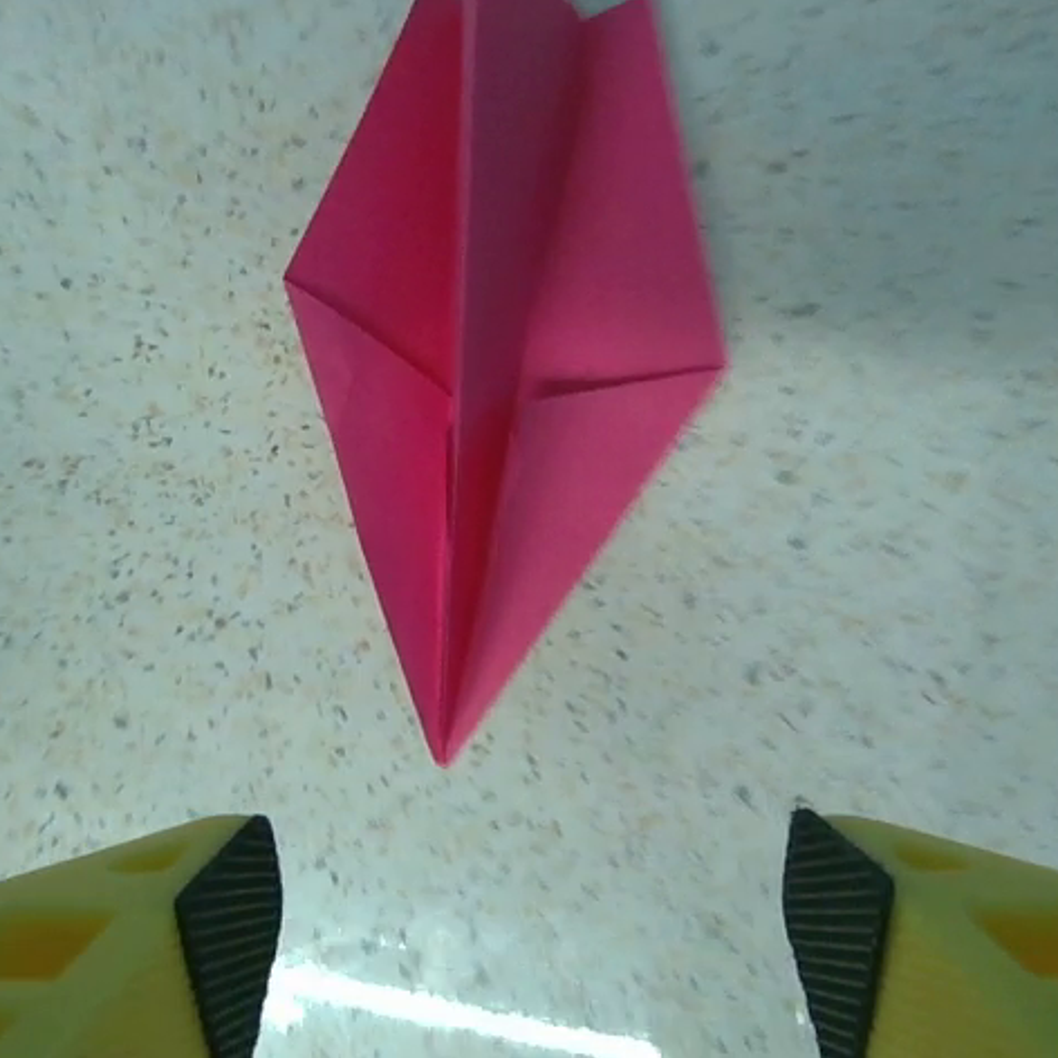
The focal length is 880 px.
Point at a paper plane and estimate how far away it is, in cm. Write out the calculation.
Position in the image: (500, 283)
Endpoints: (321, 399), (718, 316)
Size in the image = sqrt((718 - 321)^2 + (399 - 316)^2) = 406 px
Real size ≈ 10.3 cm
Depth = focal length * real size / size in the image = 880 * 10.3 / 406 = 22.3 cm
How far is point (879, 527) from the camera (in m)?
0.229
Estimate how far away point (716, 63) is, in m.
0.231
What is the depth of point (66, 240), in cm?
24.6
